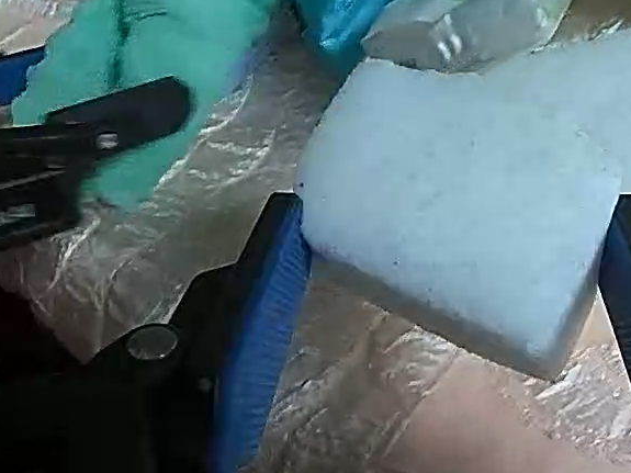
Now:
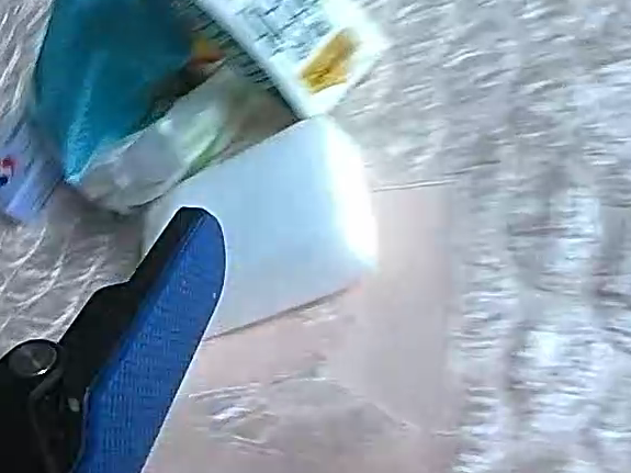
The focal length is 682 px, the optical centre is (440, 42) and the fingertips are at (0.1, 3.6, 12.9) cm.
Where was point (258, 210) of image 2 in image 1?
out of view
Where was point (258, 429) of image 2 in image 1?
[607, 416]
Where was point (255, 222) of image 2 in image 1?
out of view
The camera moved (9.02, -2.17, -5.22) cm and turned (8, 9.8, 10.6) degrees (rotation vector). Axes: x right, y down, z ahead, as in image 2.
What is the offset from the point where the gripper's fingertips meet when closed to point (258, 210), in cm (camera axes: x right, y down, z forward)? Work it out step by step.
Same point in image 1: out of view, so can't triangulate
Estimated depth ≈ 22.9 cm
Right of the camera ≈ -6.4 cm
Down from the camera ≈ 5.9 cm
Offset = (right, down, depth) − fingertips = (-6.4, 5.9, 22.9) − (0.1, 3.6, 12.9) = (-6.5, 2.3, 10.0) cm
Would closing now pinch that exact spot? no
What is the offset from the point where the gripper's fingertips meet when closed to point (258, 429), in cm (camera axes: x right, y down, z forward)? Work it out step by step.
Same point in image 1: (607, 416)
Lens distortion: too large to triangulate
Estimated depth ≈ 20.0 cm
Right of the camera ≈ -6.2 cm
Down from the camera ≈ 13.2 cm
Offset = (right, down, depth) − fingertips = (-6.2, 13.2, 20.0) − (0.1, 3.6, 12.9) = (-6.3, 9.6, 7.1) cm
Would closing now pinch that exact spot? no
